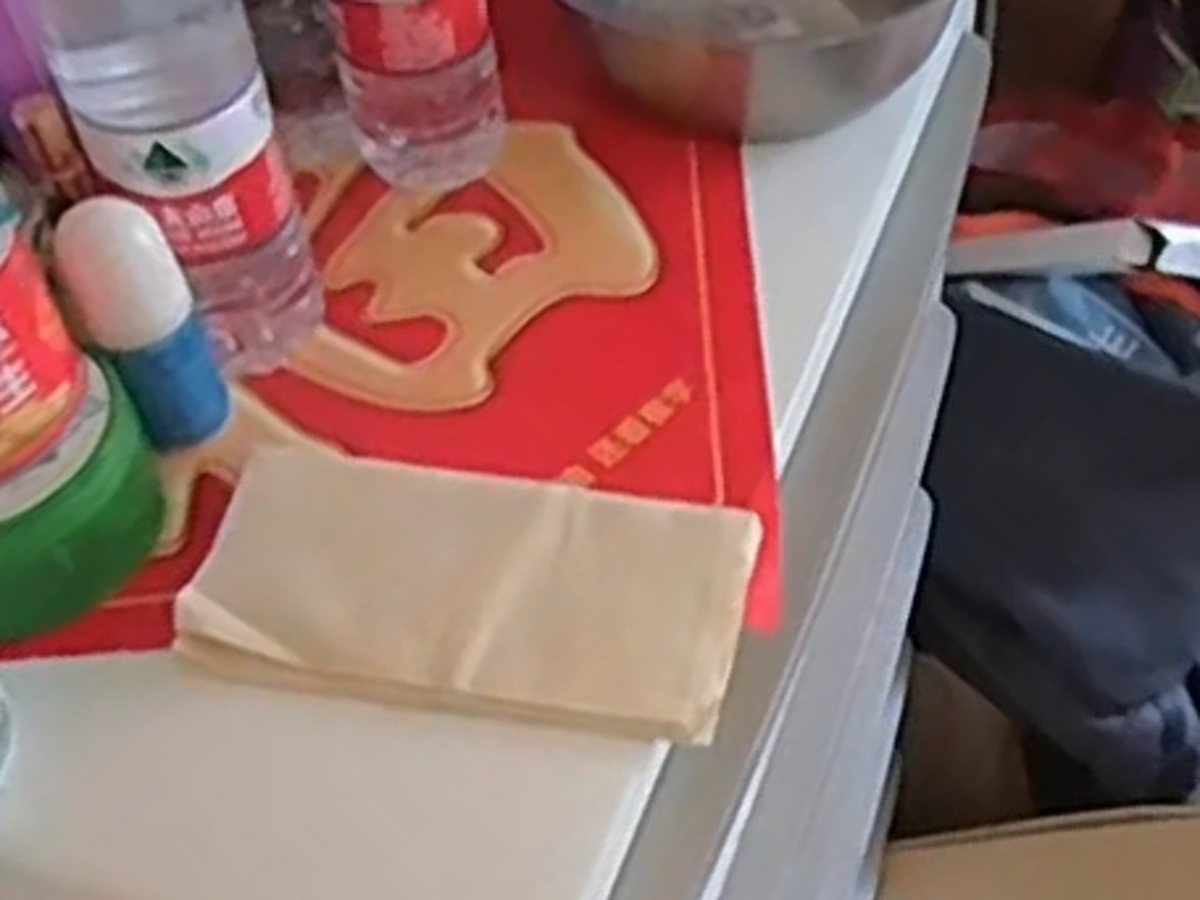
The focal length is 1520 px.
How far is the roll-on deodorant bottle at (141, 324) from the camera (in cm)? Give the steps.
Edge pixels: (84, 200), (205, 444)
True span ~ 9.4 cm
Span in pixels = sqrt((205 - 84)**2 + (444 - 200)**2) = 272 px
Depth = focal length * true span / span in pixels = 1520 * 9.4 / 272 = 52.5 cm
